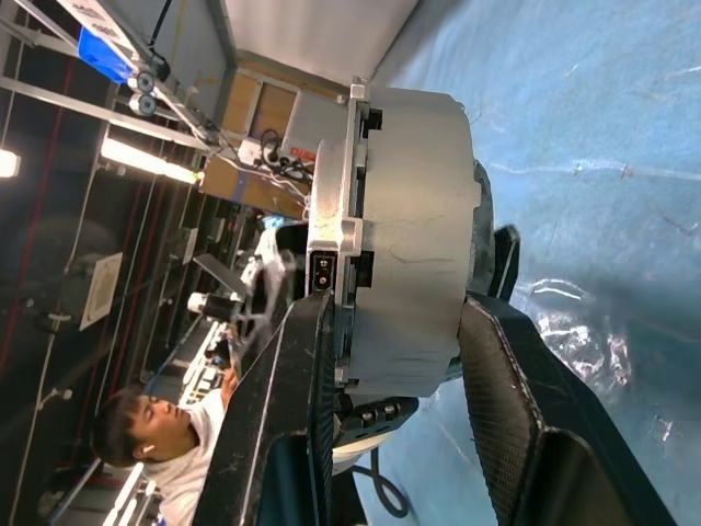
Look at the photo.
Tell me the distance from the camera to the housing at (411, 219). About 9.5 centimeters
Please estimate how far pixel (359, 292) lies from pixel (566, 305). About 14.4 centimeters
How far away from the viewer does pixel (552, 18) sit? About 28.1 centimeters
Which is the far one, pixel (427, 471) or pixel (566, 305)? Pixel (427, 471)
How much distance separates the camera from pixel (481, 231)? About 10.5 centimeters
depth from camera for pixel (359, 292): About 9.5 centimeters
